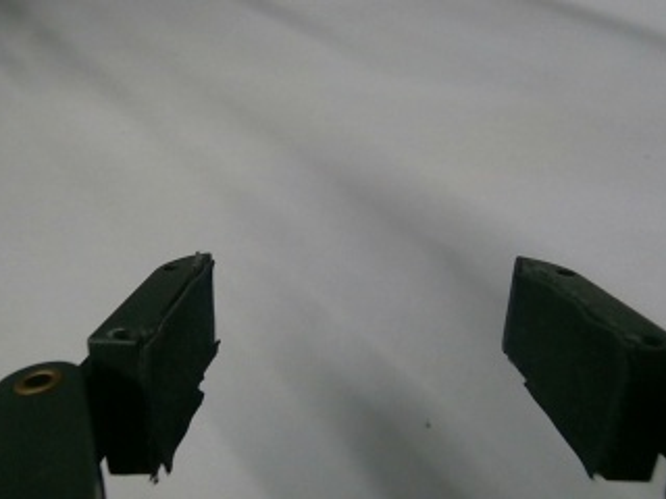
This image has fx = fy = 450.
Q1. Which is farther away in this picture, pixel (467, 40) or pixel (109, 248)? Answer in a sentence.
A1. Pixel (467, 40) is the farther one.

Q2. Between pixel (546, 354) and pixel (109, 248), how far is it? Tell me briefly.
A2. Best guess: 6.4in.

Q3. Say the depth of pixel (546, 354). Tell me briefly.
A3. Roughly 3.3in.

Q4. Where along the depth axis is pixel (473, 250), counting from the camera? Tell me briefly.
A4. 6.5in or so.

Q5. Judging from the image, how far is pixel (363, 462) from pixel (467, 40)? Answer in a sentence.
A5. It comes to 7.9in.

